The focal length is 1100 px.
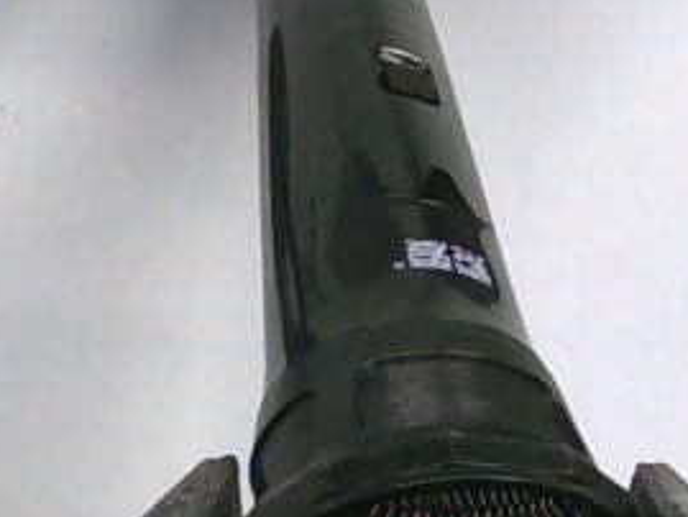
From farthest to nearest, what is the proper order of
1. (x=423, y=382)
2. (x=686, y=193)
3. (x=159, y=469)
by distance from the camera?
(x=159, y=469)
(x=686, y=193)
(x=423, y=382)

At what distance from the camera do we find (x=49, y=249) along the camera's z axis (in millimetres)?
321

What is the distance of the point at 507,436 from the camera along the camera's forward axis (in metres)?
0.115

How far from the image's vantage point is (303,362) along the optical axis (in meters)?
0.137

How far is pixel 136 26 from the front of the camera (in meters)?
0.313

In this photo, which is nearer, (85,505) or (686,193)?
(686,193)

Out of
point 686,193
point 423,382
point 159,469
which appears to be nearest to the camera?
point 423,382

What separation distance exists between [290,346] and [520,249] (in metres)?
0.155

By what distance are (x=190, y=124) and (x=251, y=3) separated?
36 mm

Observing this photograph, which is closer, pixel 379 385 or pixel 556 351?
pixel 379 385

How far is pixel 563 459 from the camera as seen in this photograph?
0.378 feet

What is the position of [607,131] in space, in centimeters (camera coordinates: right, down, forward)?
(6.8, -3.2, 28.1)

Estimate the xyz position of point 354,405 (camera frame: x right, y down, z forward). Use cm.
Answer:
(0.1, 1.7, 12.4)

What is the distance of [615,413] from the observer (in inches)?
11.08

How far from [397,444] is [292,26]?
10.8 cm

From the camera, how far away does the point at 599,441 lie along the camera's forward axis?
0.927 feet

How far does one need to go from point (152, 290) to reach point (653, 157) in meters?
0.141

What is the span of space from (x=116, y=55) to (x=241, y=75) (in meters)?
0.037

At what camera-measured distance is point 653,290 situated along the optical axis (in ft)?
0.914

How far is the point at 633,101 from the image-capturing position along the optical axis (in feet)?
0.916

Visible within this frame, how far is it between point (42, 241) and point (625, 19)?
17.1cm

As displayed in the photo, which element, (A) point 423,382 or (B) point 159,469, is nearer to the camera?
(A) point 423,382

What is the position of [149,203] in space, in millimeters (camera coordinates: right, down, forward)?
(-53, -15, 313)
